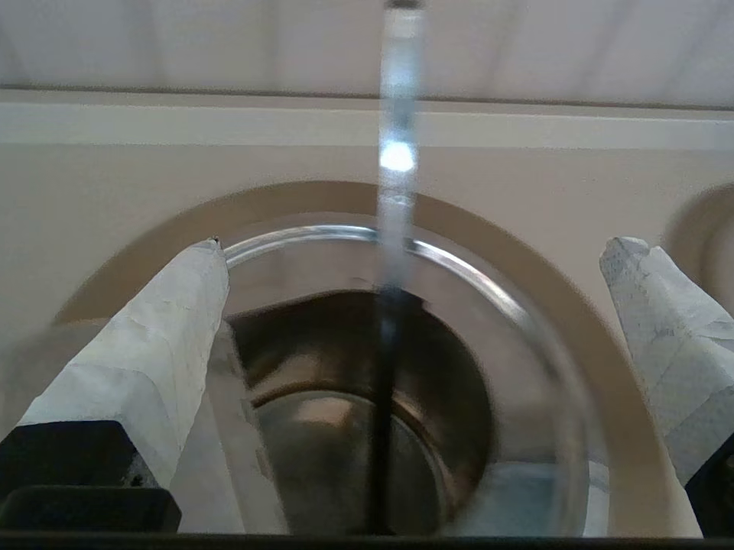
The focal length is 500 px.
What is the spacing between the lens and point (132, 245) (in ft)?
0.95

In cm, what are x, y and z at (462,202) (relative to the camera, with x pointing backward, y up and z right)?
(-34.5, 5.1, 6.6)

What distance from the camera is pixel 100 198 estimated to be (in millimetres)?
306

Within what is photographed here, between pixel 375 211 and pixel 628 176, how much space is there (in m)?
0.21

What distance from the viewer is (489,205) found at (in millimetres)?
346

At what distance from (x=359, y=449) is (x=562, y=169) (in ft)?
0.86

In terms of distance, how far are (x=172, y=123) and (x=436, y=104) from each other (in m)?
0.19

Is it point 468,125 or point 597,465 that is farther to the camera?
point 468,125

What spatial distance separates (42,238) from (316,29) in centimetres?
20.6

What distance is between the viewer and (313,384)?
0.26m

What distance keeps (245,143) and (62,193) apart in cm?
11.8

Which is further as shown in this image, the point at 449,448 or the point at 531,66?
the point at 531,66

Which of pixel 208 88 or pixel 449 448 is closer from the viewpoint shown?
pixel 449 448

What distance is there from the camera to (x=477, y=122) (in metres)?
0.37

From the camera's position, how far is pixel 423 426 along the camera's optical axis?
25.3 cm

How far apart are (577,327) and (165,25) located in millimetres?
306

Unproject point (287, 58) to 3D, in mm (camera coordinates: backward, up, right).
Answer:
(-327, 142, -52)

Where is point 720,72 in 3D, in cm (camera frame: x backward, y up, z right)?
(-37.9, 15.6, 27.3)

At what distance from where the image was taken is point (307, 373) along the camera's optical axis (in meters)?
0.26

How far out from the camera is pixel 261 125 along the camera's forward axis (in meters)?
0.34

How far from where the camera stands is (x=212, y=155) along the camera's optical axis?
0.34 m
